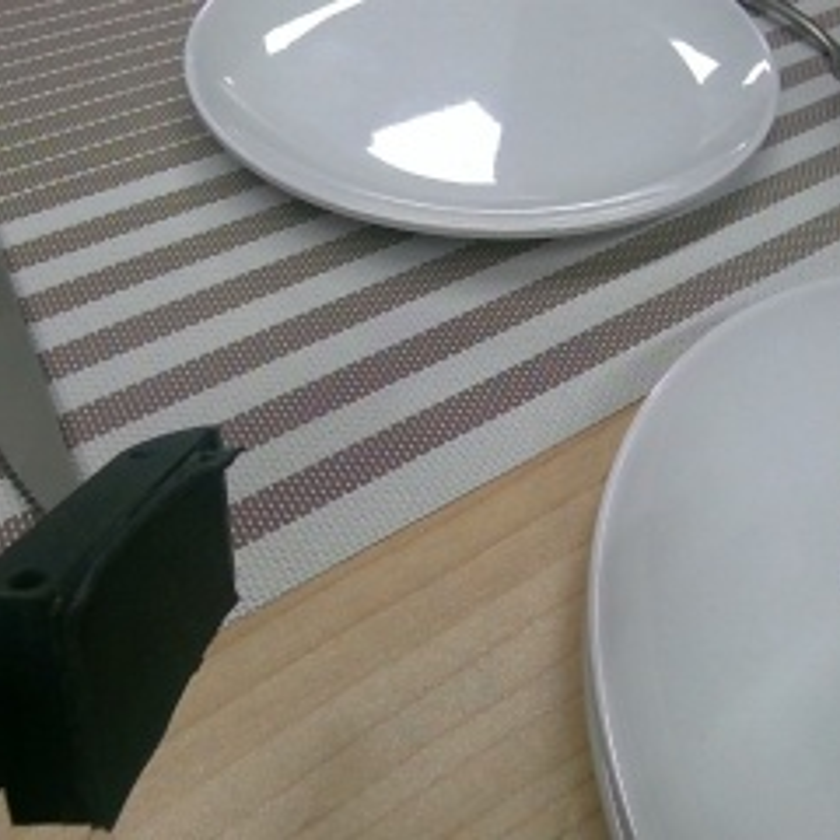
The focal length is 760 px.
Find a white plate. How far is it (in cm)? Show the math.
Pixel: (467, 117)
Edge pixels: (208, 119), (771, 119)
Size in the image = 771 - 208 = 563 px
True size ~ 17.4 cm
Distance = focal length * true size / size in the image = 760 * 17.4 / 563 = 23.5 cm
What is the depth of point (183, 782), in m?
0.139
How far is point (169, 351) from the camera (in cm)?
19.8
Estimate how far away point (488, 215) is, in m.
0.207
